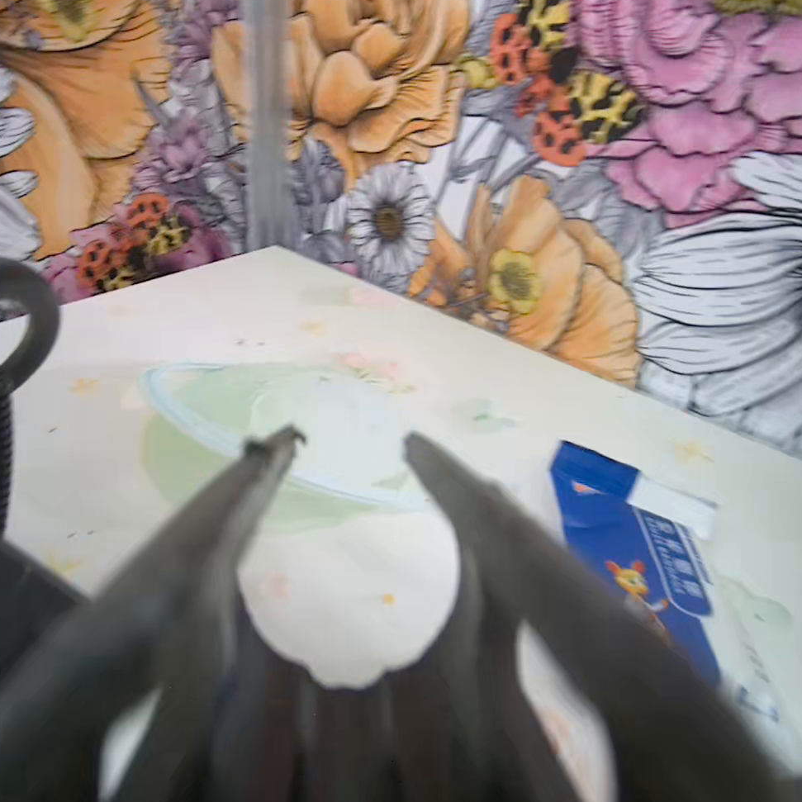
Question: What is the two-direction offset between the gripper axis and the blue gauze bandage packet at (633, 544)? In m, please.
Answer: Shift 0.149 meters right and 0.094 meters down.

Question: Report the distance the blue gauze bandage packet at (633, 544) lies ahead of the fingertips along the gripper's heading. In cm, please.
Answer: I'd say 15.5 centimeters.

